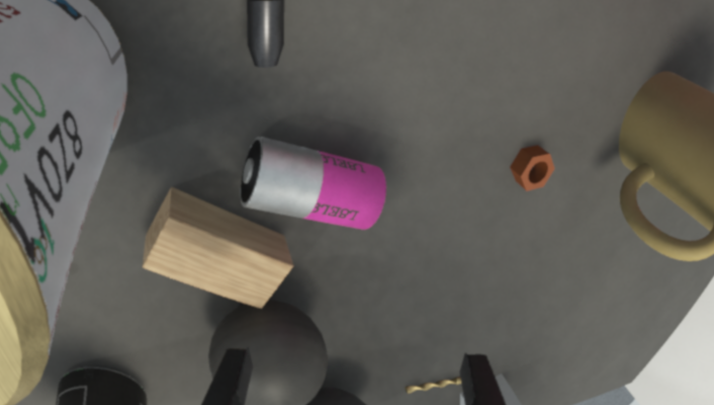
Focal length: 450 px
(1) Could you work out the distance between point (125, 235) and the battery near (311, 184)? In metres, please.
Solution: 0.084 metres
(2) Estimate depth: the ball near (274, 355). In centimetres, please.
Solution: 16.9 centimetres
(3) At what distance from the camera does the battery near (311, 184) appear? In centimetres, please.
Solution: 15.4 centimetres
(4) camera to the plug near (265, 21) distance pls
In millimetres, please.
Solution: 131 millimetres
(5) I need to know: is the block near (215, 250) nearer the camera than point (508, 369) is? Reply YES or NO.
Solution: YES
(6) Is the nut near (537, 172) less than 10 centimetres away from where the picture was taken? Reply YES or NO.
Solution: NO
